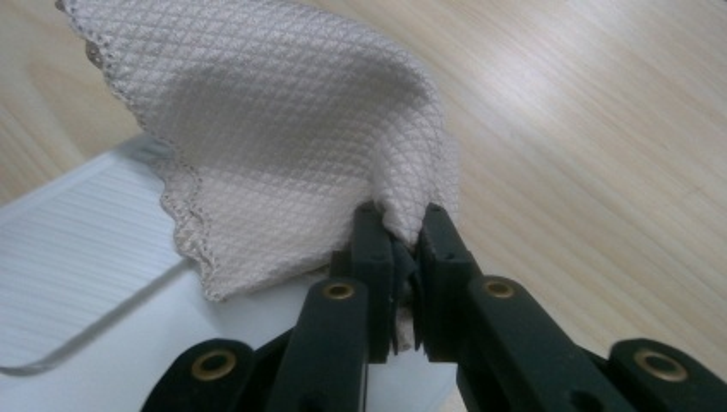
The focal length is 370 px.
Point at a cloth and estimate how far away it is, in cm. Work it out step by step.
Position in the image: (288, 103)
Edges: (173, 155), (399, 46)
Apparent size = √((399 − 173)² + (155 − 46)²) = 251 px
True size ≈ 6.2 cm
Depth = focal length × true size ÷ apparent size = 370 × 6.2 ÷ 251 = 9.1 cm
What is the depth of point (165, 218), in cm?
10.1
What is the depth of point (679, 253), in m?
0.16
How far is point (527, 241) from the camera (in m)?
0.15
